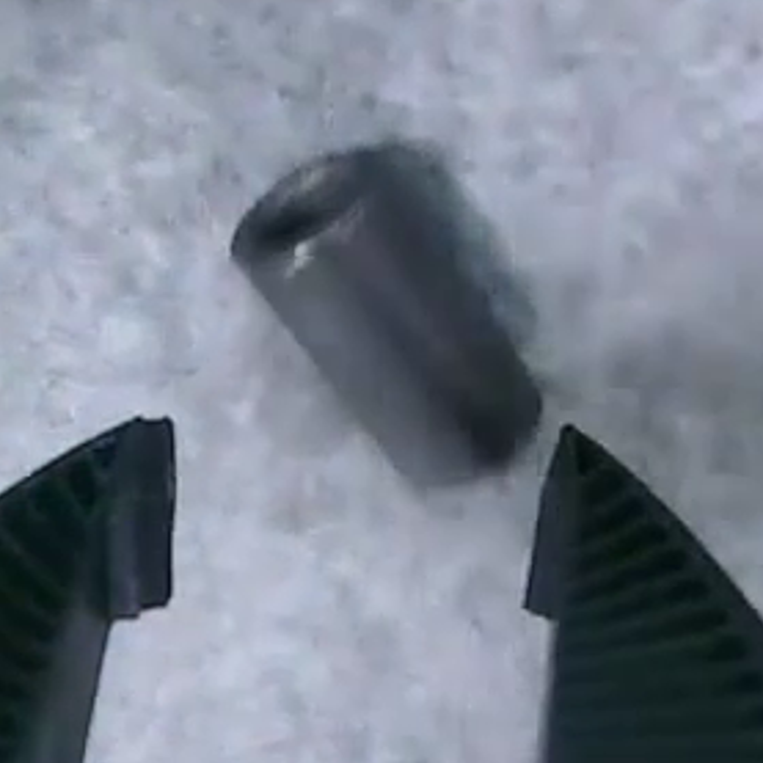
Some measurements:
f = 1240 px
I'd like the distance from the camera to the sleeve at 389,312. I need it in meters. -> about 0.121 m
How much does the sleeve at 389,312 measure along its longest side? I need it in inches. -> about 1.5 in
